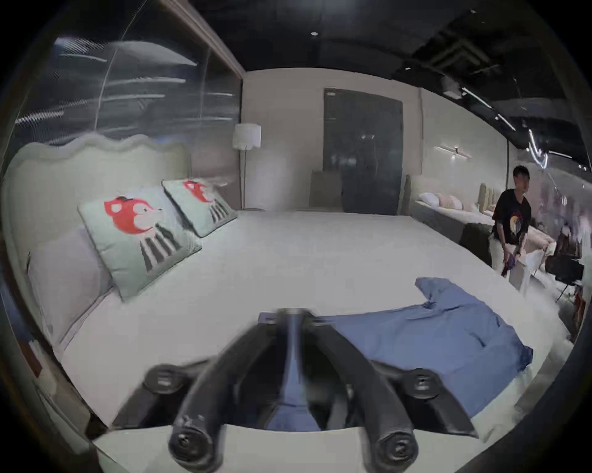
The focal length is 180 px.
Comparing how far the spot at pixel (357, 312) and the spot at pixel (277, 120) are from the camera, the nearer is the spot at pixel (357, 312).
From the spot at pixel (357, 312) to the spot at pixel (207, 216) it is 871mm.
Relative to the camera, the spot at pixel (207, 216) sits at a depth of 891mm.
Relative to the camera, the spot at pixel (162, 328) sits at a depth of 294mm.
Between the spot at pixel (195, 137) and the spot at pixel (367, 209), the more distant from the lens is the spot at pixel (367, 209).
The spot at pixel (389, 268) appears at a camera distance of 564mm.
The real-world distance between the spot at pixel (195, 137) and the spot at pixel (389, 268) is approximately 1918mm.
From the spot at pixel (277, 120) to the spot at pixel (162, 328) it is 2999mm.
